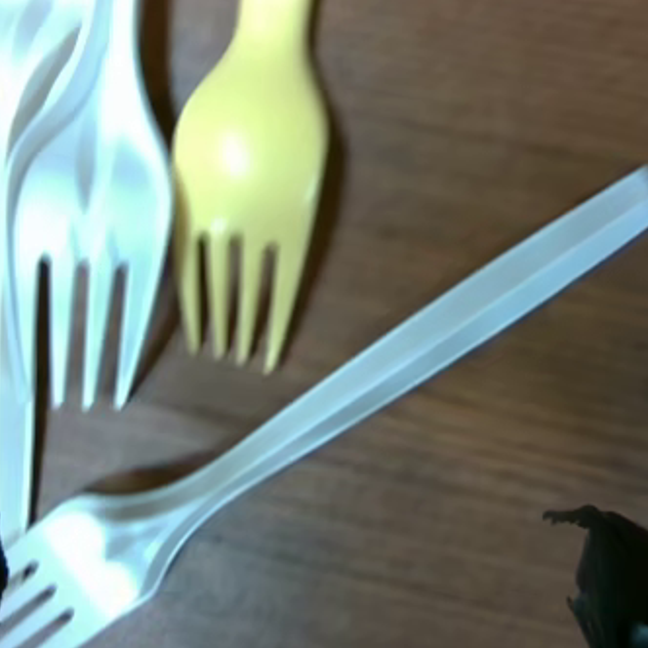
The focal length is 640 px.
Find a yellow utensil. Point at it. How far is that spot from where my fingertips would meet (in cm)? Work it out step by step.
Where the fingertips would meet: pixel (287, 542), depth ≈ 9.5 cm
Yellow utensil: pixel (250, 129), depth ≈ 10.6 cm
Forward = object depth - fingertip depth = 10.6 - 9.5 = 1.1 cm
Right of the fingertips ≈ -0.6 cm
Down from the fingertips ≈ -6.5 cm
Straight-line distance = √(forward² + right² + down²) = √(1.1² + (-0.6)² + (-6.5)²) = 6.6 cm
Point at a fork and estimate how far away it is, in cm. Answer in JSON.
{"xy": [94, 553], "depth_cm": 13.1}
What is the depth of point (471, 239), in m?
0.114
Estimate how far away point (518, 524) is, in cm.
12.0
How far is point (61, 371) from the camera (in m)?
0.128
